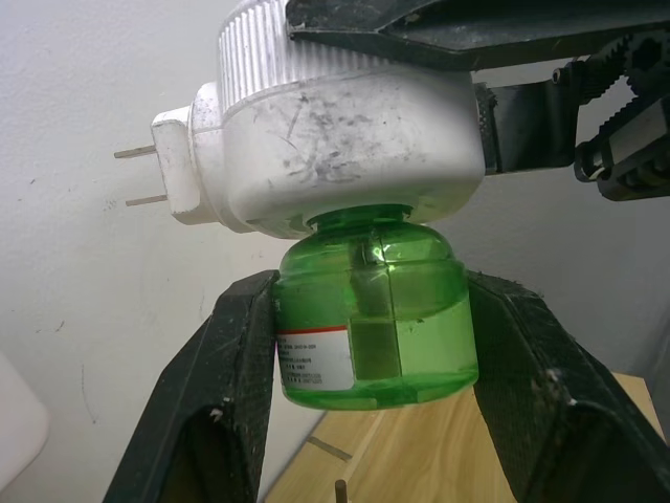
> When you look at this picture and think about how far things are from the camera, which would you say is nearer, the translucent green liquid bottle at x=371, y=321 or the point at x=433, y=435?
The translucent green liquid bottle at x=371, y=321 is the nearer one.
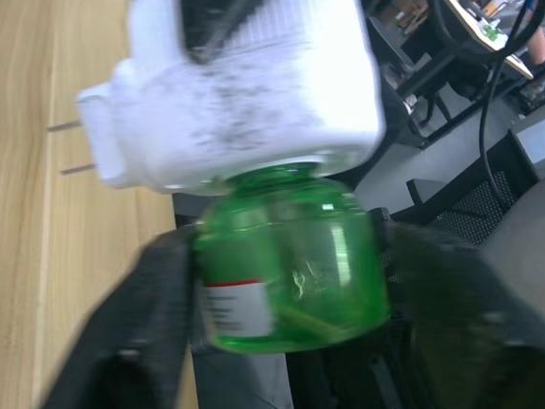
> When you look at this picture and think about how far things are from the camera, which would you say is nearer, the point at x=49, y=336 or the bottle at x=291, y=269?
The bottle at x=291, y=269 is the nearer one.
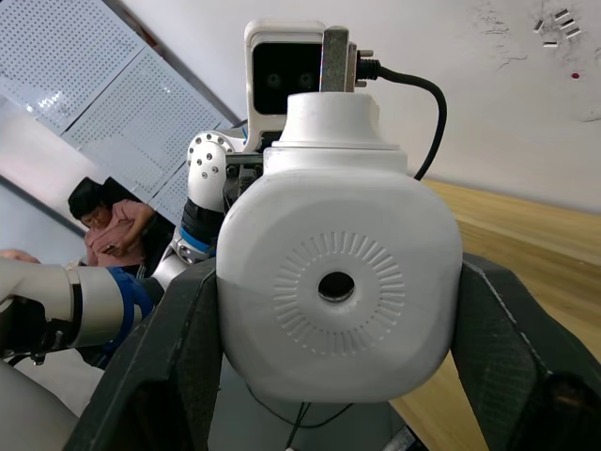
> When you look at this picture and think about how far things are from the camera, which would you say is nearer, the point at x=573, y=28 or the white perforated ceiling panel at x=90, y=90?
The point at x=573, y=28 is the nearer one.
